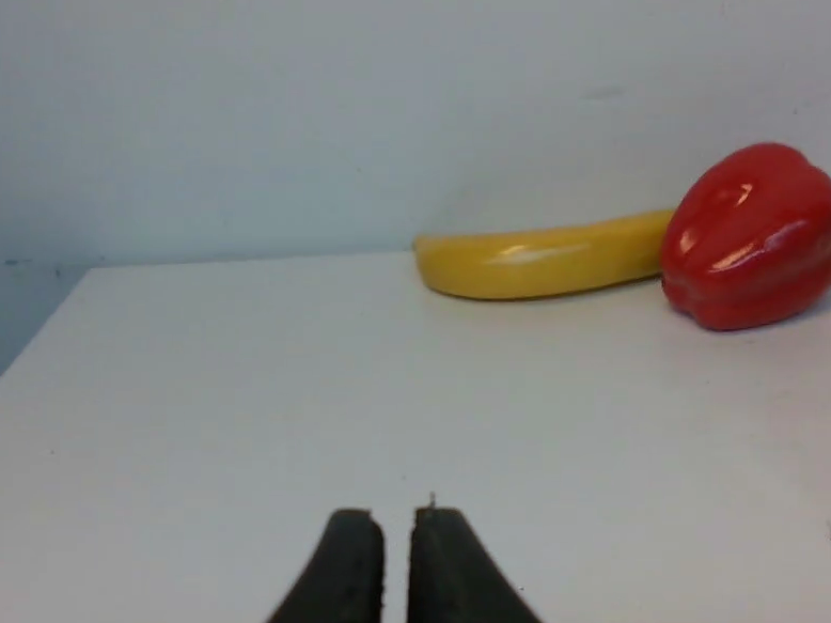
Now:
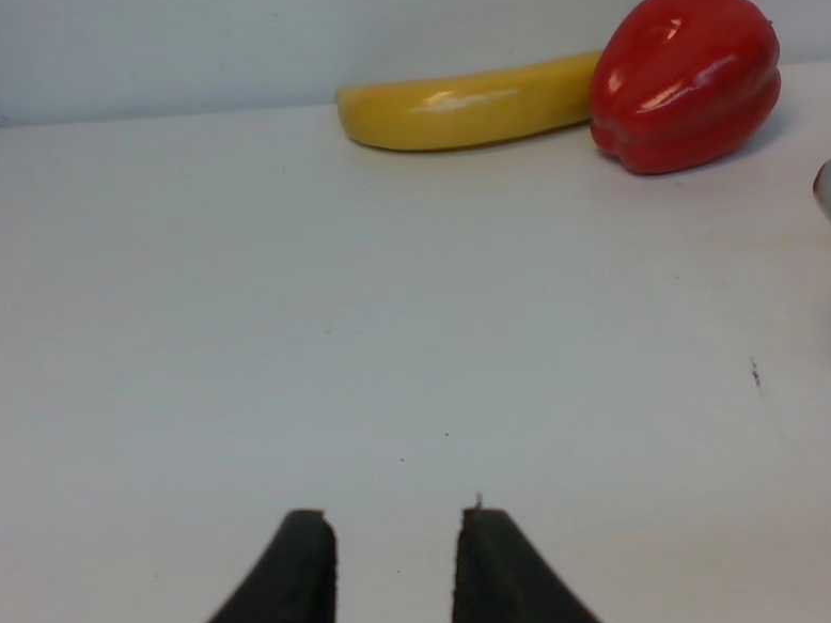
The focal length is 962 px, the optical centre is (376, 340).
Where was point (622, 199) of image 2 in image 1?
[694, 354]
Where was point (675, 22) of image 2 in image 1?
[746, 187]
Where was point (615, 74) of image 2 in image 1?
[687, 235]
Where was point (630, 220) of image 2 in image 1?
[703, 376]
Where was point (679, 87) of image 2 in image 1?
[750, 249]
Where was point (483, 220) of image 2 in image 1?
[555, 371]
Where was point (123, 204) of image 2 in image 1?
[209, 344]
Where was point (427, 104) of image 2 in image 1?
[502, 256]
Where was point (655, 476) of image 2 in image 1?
out of view
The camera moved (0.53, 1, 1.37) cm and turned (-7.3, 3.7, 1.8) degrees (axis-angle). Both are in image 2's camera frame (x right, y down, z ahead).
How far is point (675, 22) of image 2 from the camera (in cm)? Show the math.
Same point in image 1: (746, 187)
Lens distortion: small
Without the rotation = (746, 187) rotated by (7.3, -3.7, -1.8) degrees = (679, 52)
Shift in y = 52 - 22 = 30 px
Pixels from centre = 52 - 340 = -288 px
Depth = (focal length × move down - pixels from centre × move ahead) / shift = (962 × 1 - (-288) × 1.37) / 30 = (962 - (-394.56)) / 30 = 1356.56 / 30 = 45.2 cm
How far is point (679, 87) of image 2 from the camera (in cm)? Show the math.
Same point in image 1: (750, 249)
Lens distortion: small
Without the rotation = (750, 249) rotated by (7.3, -3.7, -1.8) degrees = (682, 116)
Shift in y = 116 - 87 = 29 px
Pixels from centre = 116 - 340 = -224 px
Depth = (focal length × move down - pixels from centre × move ahead) / shift = (962 × 1 - (-224) × 1.37) / 29 = (962 - (-306.88)) / 29 = 1268.88 / 29 = 43.8 cm
